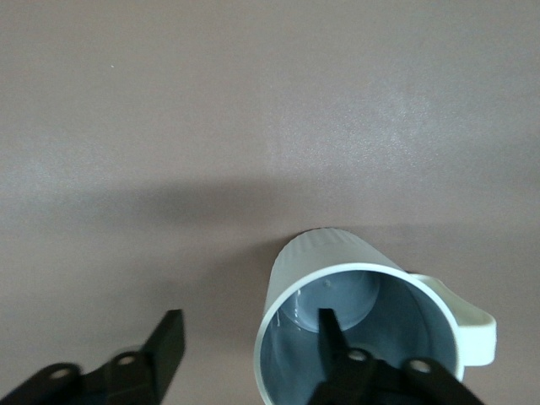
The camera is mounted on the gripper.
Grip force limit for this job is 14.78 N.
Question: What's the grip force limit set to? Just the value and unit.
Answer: 14.78 N

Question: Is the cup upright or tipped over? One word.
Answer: Tipped

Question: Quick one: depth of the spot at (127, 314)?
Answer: ~22.9 centimetres.

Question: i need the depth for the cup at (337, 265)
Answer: ~13.0 centimetres.

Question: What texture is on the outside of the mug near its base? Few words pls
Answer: Fine ridges

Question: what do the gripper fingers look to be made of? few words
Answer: Black plastic, apparently

